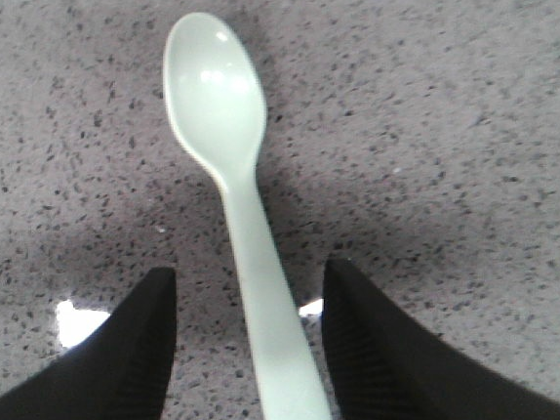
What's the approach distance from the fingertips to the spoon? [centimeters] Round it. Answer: 6 cm from the fingertips.
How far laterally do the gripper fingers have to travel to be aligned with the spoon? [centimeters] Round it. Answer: 1 cm left or so.
